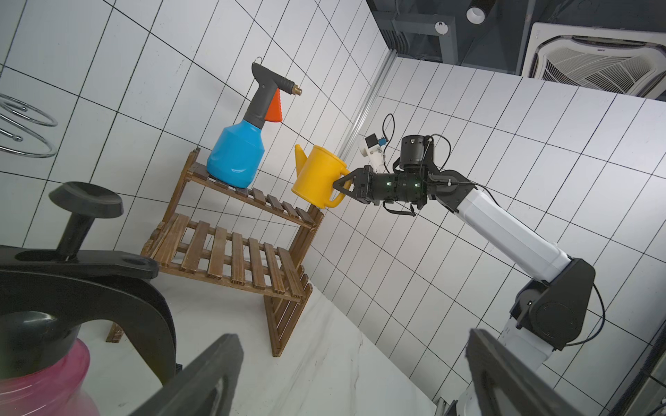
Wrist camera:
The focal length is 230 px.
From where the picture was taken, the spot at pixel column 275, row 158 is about 77.1 cm away.
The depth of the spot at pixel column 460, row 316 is 69.1 cm.
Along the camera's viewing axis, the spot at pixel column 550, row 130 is 64.5 cm out.
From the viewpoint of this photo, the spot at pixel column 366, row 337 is 76.4 cm away.
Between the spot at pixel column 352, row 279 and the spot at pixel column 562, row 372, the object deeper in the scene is the spot at pixel column 352, row 279.
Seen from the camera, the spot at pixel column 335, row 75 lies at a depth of 79.3 cm.
